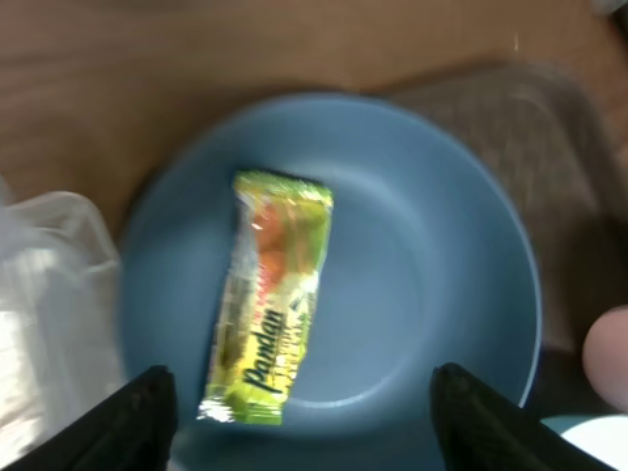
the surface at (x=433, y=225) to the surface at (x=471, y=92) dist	101 mm.
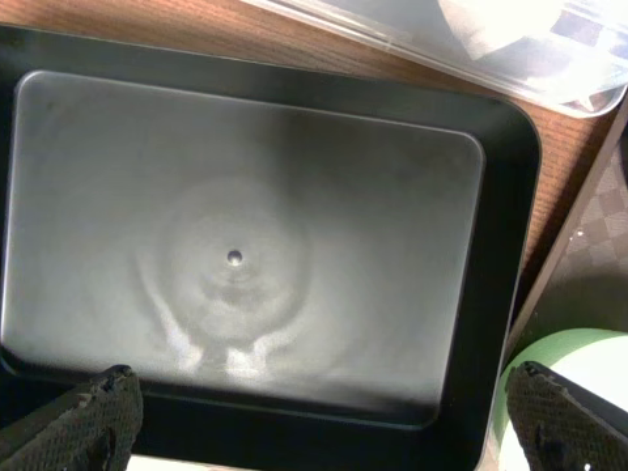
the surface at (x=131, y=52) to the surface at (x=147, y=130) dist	42 mm.
